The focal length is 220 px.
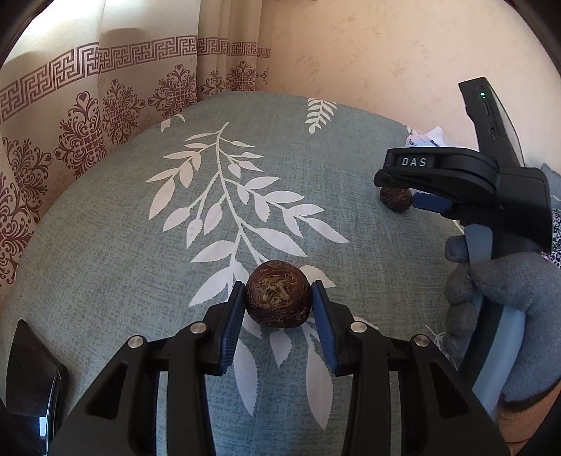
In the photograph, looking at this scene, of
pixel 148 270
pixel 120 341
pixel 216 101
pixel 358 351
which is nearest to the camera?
pixel 358 351

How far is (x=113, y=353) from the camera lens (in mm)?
89

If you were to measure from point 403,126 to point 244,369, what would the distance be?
536 millimetres

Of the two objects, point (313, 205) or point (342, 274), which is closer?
point (342, 274)

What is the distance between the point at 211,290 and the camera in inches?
5.42

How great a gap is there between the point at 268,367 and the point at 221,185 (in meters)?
0.170

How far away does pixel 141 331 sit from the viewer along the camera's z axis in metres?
0.107

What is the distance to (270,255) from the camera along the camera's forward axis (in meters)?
0.164

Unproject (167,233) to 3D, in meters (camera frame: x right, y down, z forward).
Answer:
(-0.092, 0.001, 0.163)

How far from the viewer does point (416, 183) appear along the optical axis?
128mm

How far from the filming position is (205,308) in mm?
129

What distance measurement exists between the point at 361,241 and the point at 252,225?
0.320 ft

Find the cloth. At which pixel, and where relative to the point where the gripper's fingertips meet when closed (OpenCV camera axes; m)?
[140,263], offset (-0.104, -0.011, 0.009)

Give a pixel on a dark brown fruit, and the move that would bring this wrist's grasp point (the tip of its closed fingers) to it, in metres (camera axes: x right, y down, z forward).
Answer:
(278,294), offset (0.000, -0.003, -0.025)

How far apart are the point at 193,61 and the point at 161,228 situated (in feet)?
1.403

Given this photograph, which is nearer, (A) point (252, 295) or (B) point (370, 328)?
(B) point (370, 328)

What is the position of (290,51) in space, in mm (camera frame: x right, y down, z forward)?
(57, -849, 754)

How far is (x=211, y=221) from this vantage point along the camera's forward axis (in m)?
0.179

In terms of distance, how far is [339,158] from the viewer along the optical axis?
0.279 m
